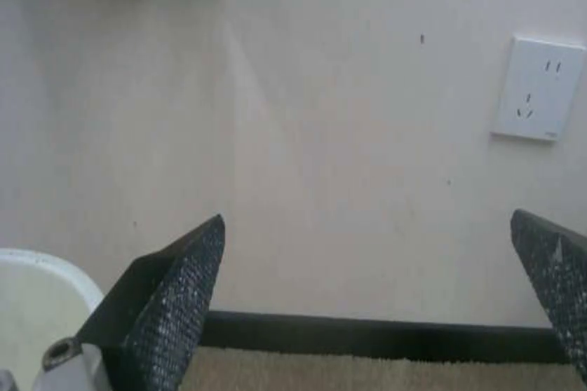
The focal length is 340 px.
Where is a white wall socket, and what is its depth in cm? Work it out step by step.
Pixel: (538, 88)
Opposite edges: (504, 81), (573, 97)
Apparent size = √((573 - 504)² + (97 - 81)²) = 71 px
Real size ≈ 8.8 cm
Depth = focal length · real size / apparent size = 340 · 8.8 / 71 = 42.1 cm
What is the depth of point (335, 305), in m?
0.542
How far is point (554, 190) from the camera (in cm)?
46.3
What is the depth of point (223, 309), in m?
0.544
